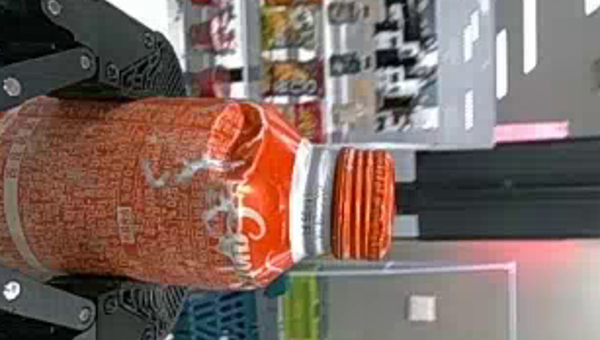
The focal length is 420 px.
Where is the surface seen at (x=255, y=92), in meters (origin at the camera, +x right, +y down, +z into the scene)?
(-0.156, -0.276, 1.555)

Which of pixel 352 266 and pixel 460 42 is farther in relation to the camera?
pixel 352 266

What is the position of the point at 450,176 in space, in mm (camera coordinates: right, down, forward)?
(502, 23, 1369)

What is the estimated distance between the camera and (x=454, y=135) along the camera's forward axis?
1.482 metres

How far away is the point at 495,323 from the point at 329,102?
144.2 centimetres

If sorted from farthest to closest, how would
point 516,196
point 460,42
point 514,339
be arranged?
point 514,339 → point 460,42 → point 516,196

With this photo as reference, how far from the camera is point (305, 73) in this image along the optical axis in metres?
1.551

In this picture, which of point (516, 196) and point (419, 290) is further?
point (419, 290)

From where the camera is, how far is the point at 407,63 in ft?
23.610

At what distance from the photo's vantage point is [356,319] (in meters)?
2.214

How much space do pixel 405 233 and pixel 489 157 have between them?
841 millimetres

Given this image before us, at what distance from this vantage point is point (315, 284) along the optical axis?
1.949 meters

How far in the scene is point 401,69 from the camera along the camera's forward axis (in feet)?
23.679

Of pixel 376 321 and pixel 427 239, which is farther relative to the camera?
pixel 376 321

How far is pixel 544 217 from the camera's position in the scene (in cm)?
131.4

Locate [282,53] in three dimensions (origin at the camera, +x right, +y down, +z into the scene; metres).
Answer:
(-0.060, -0.426, 1.584)

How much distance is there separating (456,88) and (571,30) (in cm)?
333.5

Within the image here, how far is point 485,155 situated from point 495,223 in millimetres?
235

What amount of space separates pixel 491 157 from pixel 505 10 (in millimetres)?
5438

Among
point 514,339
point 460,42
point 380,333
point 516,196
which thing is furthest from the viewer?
point 380,333

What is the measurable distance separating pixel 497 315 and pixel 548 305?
0.794ft

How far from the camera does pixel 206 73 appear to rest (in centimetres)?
157.0

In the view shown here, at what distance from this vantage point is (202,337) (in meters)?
0.536
